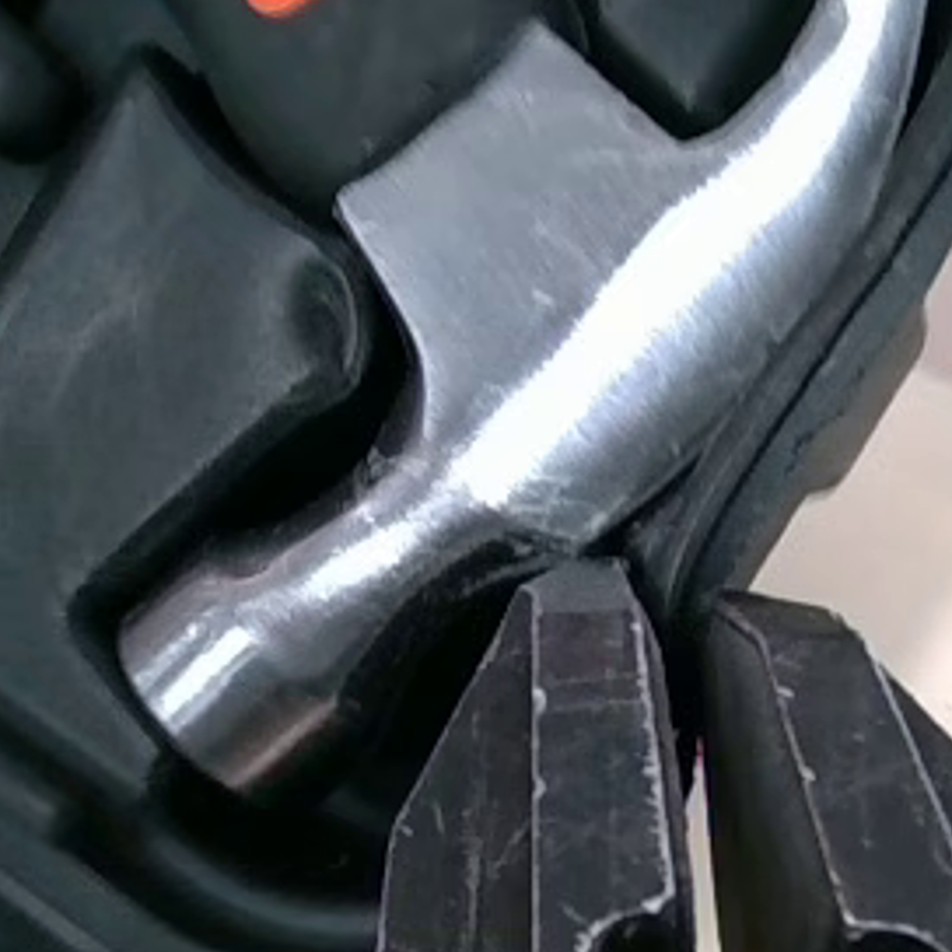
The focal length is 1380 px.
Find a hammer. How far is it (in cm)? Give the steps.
Position in the image: (586, 376)
Edges: (444, 115), (719, 428)
Span in the image = √((719 - 444)² + (428 - 115)²) = 417 px
True span ≈ 2.9 cm
Depth = focal length · true span / span in the image = 1380 · 2.9 / 417 = 9.6 cm
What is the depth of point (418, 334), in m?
0.097
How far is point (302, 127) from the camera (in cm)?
9.5
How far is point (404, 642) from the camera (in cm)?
10.1
